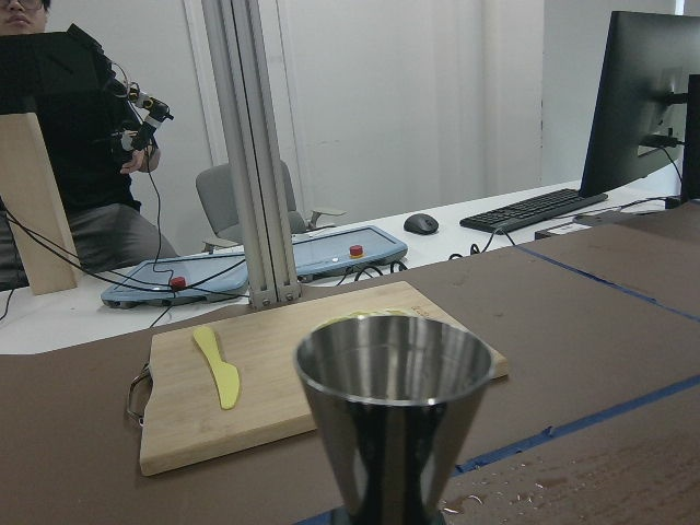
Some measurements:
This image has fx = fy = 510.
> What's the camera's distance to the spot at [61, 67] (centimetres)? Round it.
Roughly 105 centimeters.
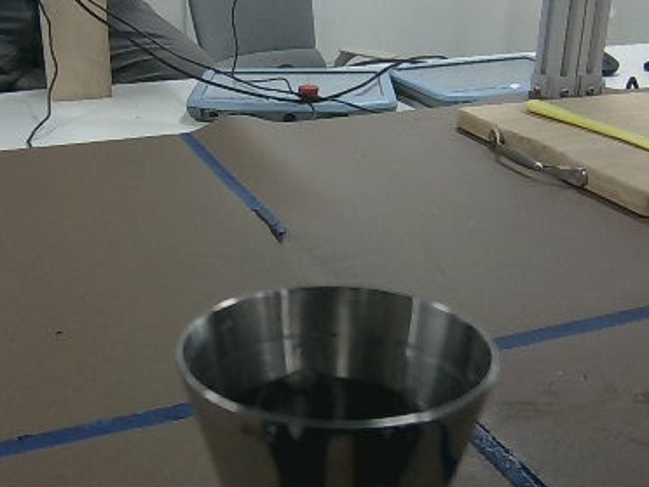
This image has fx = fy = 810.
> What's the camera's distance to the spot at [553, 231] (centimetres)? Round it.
Roughly 52 centimeters.
